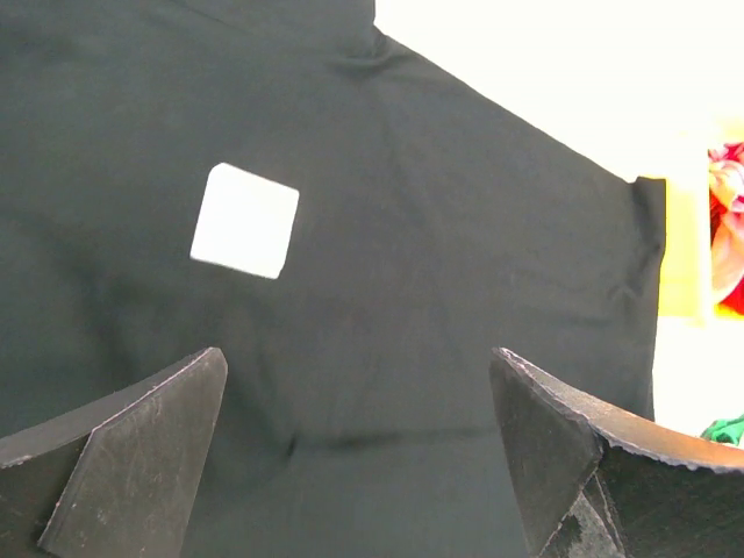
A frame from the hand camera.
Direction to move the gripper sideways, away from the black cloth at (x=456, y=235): left.
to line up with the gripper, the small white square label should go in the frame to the right.
